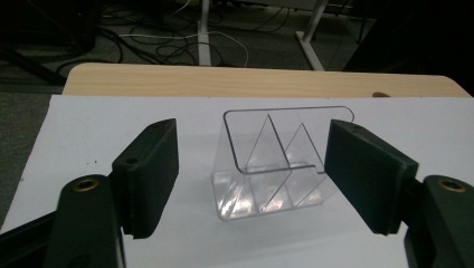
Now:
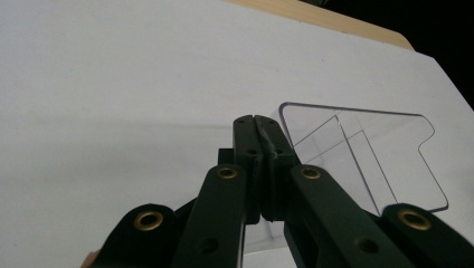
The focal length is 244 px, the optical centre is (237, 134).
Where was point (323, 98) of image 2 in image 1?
hidden
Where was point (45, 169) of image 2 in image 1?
out of view
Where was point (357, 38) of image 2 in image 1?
[390, 99]
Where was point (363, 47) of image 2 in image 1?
[398, 107]
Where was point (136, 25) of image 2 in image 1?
[187, 139]
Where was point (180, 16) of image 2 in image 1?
[220, 121]
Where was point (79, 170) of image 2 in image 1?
out of view
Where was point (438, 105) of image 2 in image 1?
out of view
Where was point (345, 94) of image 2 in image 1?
hidden
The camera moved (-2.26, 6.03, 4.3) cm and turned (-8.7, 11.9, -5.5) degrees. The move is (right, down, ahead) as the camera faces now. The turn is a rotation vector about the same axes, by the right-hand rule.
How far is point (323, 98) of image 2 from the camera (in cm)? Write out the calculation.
Same point in image 1: hidden, so can't triangulate
Estimated depth: about 30.1 cm
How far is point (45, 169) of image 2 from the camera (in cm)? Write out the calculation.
Same point in image 1: out of view, so can't triangulate
Estimated depth: about 15.0 cm
